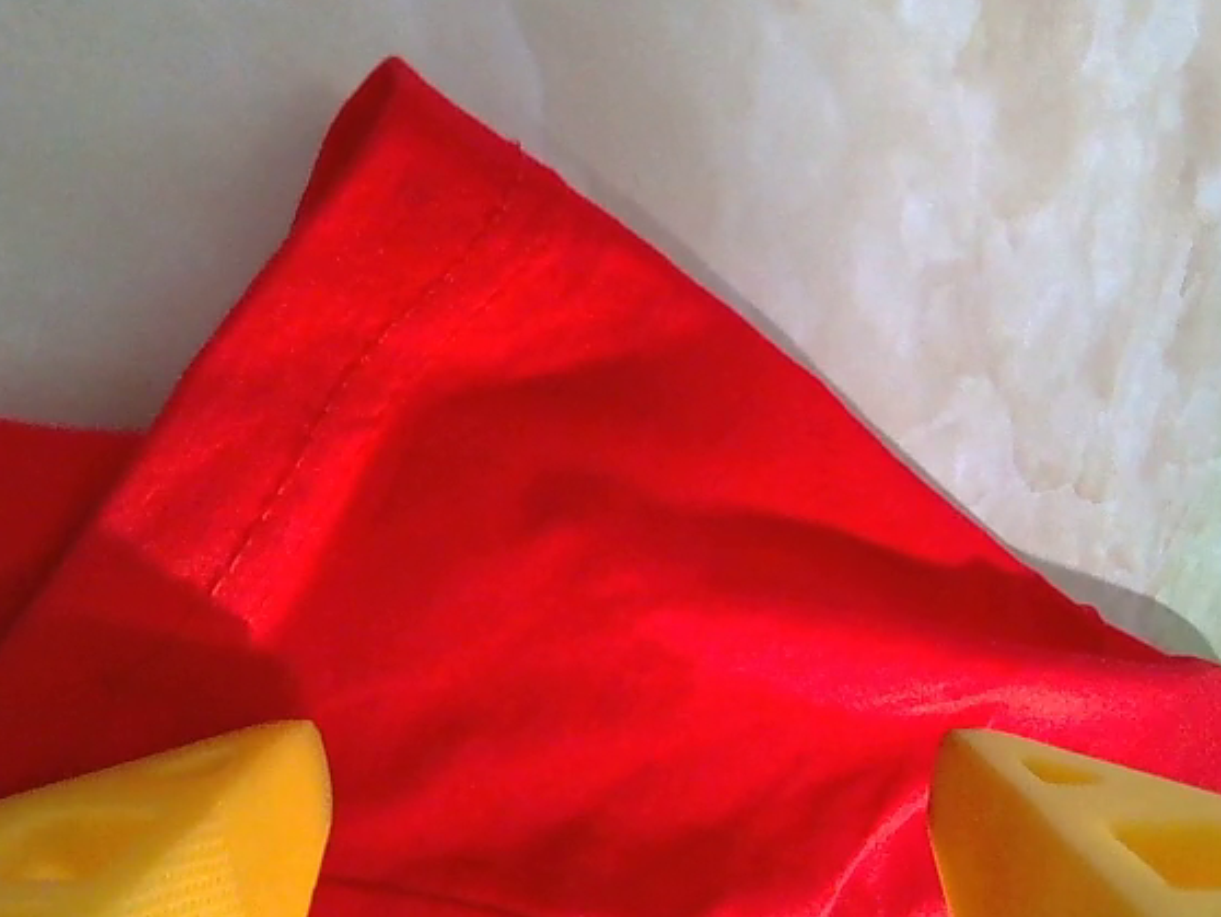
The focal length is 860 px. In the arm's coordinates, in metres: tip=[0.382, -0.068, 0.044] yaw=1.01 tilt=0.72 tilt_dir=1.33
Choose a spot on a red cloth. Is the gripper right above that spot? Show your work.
Red cloth: at (629, 633)
Where the gripper would land: (516, 689)
Offset right in the image ≈ 0.018 m
Offset up in the image ≈ 0.003 m
Image right, in the arm's axes = (cos(yaw), sin(yaw)) = (cos(1.01), sin(1.01)) = (0.532, 0.847)
Image up, in the arm's axes = (-sin(yaw), cos(yaw)) = (-0.847, 0.532)
Move = offset right · image right + offset up · image up = 0.018 · (0.532, 0.847) + 0.003 · (-0.847, 0.532) = (0.007, 0.017) m
New position = tip + move = (0.382, -0.068) + (0.007, 0.017) = (0.389, -0.051) m
Length of the move = √(0.007² + 0.017²) = 0.018 m
Lined up (within 0.02 m)? 0.018 < 0.02, so yes
